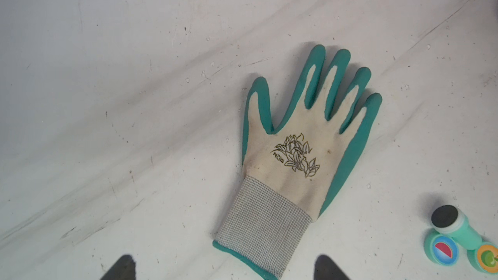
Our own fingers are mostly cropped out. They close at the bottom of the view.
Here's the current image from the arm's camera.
### What distance is the green stamp at pixel (455,223) from the robot's fingertips, in centimeters?
approximately 24.0 centimeters

